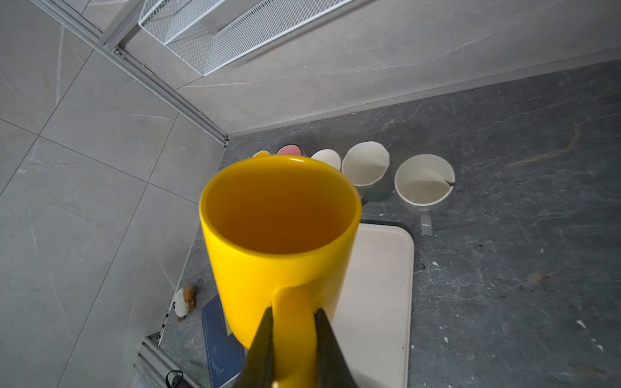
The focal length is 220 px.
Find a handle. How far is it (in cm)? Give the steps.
Position in the image: (292, 301)
Opposite edges: (273, 337), (316, 336)
Span in pixels = √((316 - 273)² + (337 - 336)²) = 43 px
Actual span ≈ 1.3 cm
Depth = focal length × actual span / span in pixels = 220 × 1.3 / 43 = 6.7 cm
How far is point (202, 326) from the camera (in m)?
0.582
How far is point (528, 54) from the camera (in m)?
0.389
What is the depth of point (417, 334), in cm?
35.5
